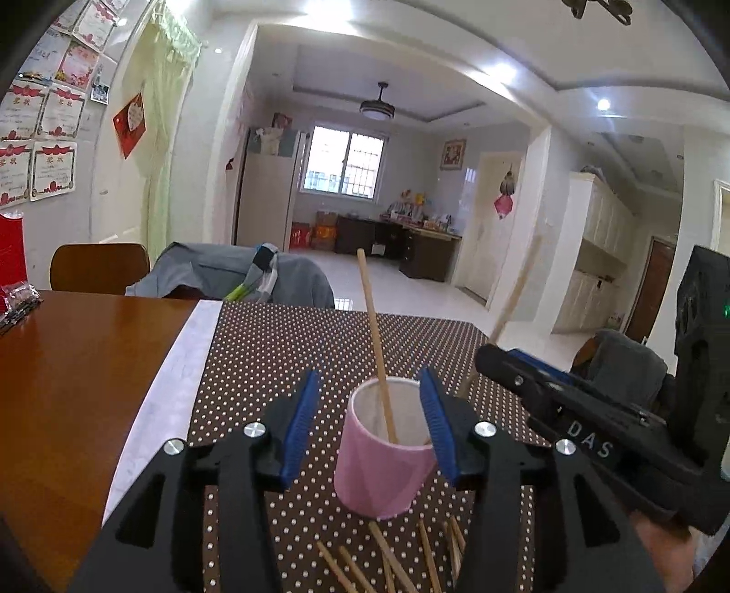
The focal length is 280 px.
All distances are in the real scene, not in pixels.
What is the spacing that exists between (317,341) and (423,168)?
368.7cm

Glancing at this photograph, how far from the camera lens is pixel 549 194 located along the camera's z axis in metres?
2.037

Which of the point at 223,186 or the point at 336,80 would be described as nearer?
the point at 223,186

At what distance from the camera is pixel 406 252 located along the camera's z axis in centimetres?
326.0

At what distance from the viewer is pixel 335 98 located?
102.15 inches

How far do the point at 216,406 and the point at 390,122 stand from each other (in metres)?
3.807

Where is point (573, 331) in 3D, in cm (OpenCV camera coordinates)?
(234.2, 30.1, 255.8)

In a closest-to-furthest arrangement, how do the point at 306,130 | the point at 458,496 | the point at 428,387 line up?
the point at 428,387 → the point at 458,496 → the point at 306,130

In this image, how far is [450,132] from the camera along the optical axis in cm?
310.5

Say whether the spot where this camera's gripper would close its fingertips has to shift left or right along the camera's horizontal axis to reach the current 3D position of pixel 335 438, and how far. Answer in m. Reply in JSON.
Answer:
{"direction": "left", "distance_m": 0.031}

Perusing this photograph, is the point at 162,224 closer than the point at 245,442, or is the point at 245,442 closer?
the point at 245,442

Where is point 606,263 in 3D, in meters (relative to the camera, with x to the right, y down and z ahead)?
(2.764, -0.480, 2.339)

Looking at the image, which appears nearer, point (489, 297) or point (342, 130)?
point (489, 297)

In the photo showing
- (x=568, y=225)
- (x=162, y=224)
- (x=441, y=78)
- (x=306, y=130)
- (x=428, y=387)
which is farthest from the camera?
(x=306, y=130)

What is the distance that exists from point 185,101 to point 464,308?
2.845 meters

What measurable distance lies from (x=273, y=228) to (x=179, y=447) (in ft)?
9.785

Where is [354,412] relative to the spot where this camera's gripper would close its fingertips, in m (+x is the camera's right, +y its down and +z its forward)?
(-0.008, 0.036, 0.047)

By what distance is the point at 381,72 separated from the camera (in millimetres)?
1938

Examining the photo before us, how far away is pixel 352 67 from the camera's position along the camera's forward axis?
1.895m

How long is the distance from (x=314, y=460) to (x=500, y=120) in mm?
3312

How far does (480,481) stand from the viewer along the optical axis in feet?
0.203

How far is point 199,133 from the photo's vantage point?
4.260 ft

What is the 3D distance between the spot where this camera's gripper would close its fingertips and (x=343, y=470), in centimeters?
9.9

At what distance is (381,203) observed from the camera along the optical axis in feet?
11.576

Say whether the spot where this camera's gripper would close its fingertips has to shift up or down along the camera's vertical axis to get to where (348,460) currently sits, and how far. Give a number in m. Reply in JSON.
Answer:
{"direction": "down", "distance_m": 0.071}

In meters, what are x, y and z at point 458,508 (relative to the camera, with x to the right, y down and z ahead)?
(0.079, 0.176, 0.186)

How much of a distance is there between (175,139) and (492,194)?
2924mm
